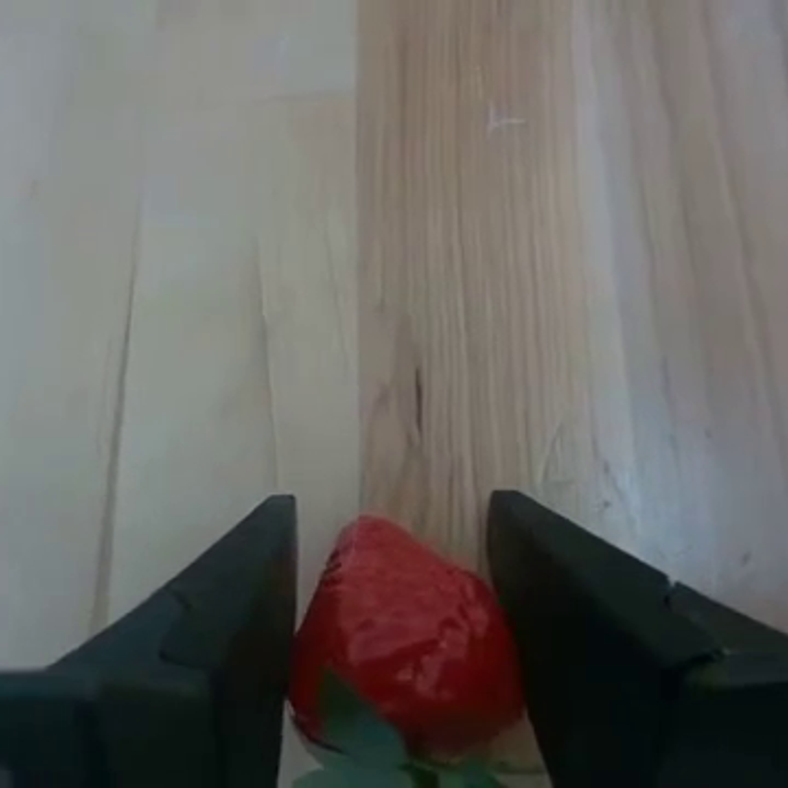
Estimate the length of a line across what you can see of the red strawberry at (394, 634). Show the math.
Physical span ≈ 2.7 cm
Endpoints: (303, 624), (516, 649)
Span in the image = sqrt((516 - 303)^2 + (649 - 624)^2) = 214 px
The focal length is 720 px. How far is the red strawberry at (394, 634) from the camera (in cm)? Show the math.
Depth = focal length * physical span / span in the image = 720 * 2.7 / 214 = 9.1 cm
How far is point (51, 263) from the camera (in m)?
0.14
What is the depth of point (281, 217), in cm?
13.5
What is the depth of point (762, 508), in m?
0.11
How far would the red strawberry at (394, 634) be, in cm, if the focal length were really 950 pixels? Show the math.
Depth = focal length * physical span / span in the image = 950 * 2.7 / 214 = 12.0 cm
